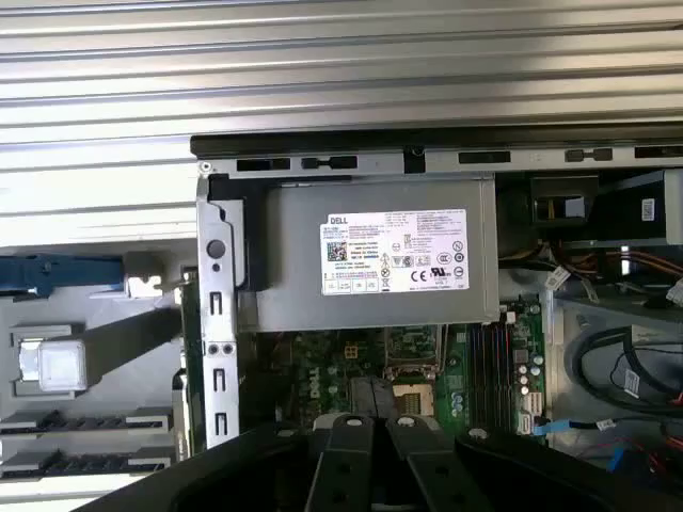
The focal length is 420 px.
Estimate the true distance between point <542, 201> and point <640, 222>. [m] Answer: 0.068
What distance is point <542, 201> from the camera at (m)? Answer: 0.228
Has point <640, 222> got more than 0.1 m of space between it and the camera? Answer yes or no. Answer: Yes.
Of point <312, 380> and point <491, 178>, is the latter farther from the camera? Answer yes or no. Answer: No.
Is the camera closer to point <148, 355> than to point <381, 287>? Answer yes or no. Answer: No.
Quick one: depth of point <243, 188> (m)? Answer: 0.211
